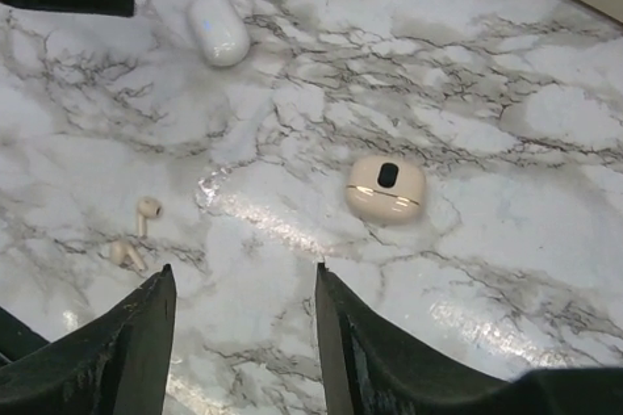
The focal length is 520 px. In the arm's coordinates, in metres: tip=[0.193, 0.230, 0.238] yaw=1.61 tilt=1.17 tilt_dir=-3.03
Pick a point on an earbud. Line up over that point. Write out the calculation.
Earbud: at (122, 248)
Going straight down, the gripper lands at: (313, 336)
Gap right in the picture ≈ -0.140 m
Gap up in the picture ≈ 0.067 m
Picture right, in the arm's axes = (cos(yaw), sin(yaw)) = (cos(1.61), sin(1.61)) = (-0.039, 0.999)
Picture up, in the arm's axes = (-sin(yaw), cos(yaw)) = (-0.999, -0.039)
Move = gap right * picture right + gap up * picture up = -0.140 * (-0.039, 0.999) + 0.067 * (-0.999, -0.039) = (-0.061, -0.142) m
New position = tip + move = (0.193, 0.230) + (-0.061, -0.142) = (0.132, 0.088) m
Length of the move = sqrt((-0.061)^2 + (-0.142)^2) = 0.155 m
Lined up to begin with (within 0.02 m)? 0.155 >= 0.02, so no
